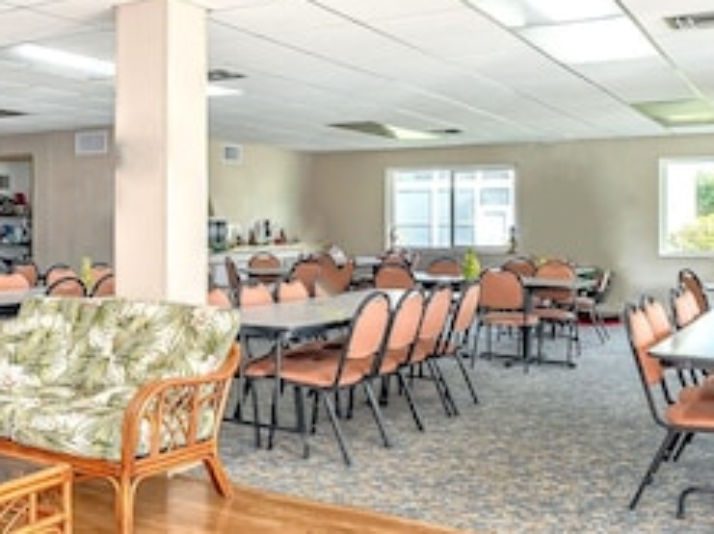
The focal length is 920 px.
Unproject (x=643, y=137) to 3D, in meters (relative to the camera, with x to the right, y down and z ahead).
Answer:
(3.79, -1.79, 13.22)

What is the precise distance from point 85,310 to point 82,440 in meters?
1.08

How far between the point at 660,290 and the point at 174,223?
9.80m

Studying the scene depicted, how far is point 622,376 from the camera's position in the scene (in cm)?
789

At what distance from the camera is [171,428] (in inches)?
156

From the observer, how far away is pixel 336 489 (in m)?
4.49

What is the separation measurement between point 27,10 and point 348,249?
10.8 metres

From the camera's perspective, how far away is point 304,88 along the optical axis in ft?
25.5

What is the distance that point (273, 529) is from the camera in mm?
3875

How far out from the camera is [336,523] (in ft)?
13.1

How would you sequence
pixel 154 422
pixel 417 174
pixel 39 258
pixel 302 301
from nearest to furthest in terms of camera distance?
pixel 154 422, pixel 302 301, pixel 39 258, pixel 417 174

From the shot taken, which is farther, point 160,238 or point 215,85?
point 215,85

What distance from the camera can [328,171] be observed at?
50.3 ft

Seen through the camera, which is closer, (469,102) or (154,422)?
(154,422)

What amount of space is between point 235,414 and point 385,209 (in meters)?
9.12

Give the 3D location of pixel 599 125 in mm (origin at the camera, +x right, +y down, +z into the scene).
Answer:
(2850, -1727, 11652)

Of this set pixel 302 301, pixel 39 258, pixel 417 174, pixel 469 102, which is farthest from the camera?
pixel 417 174

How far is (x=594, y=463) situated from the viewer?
16.9 feet

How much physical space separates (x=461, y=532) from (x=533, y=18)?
309 cm

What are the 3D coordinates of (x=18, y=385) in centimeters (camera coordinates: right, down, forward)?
(-170, 60, 446)

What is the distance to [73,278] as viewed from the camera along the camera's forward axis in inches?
292

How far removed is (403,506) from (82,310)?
1875mm

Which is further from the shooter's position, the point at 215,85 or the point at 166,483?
the point at 215,85
